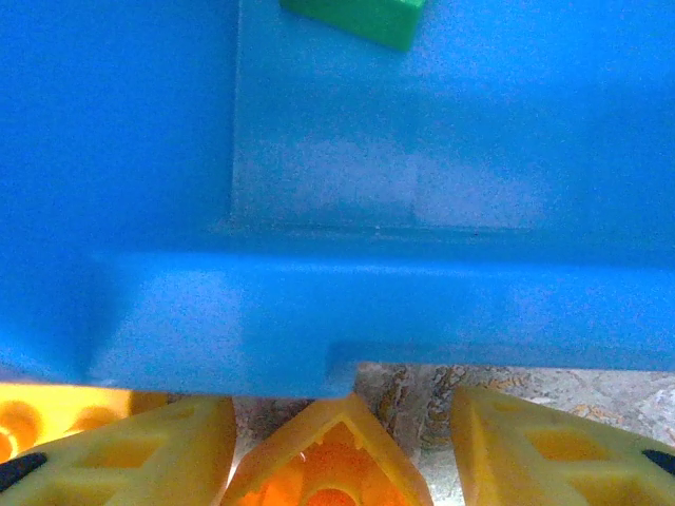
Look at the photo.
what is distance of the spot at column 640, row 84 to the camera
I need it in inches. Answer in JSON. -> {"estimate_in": 3.7}
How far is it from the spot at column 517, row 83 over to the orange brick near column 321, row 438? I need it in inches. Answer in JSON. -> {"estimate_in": 3.6}
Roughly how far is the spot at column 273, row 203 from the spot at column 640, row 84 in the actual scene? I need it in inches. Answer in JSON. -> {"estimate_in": 3.5}
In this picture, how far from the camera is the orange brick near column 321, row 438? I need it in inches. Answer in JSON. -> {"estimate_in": 3.4}
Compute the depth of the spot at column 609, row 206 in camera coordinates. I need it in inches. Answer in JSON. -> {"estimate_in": 3.8}
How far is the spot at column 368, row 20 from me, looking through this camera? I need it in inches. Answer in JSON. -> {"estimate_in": 3.6}
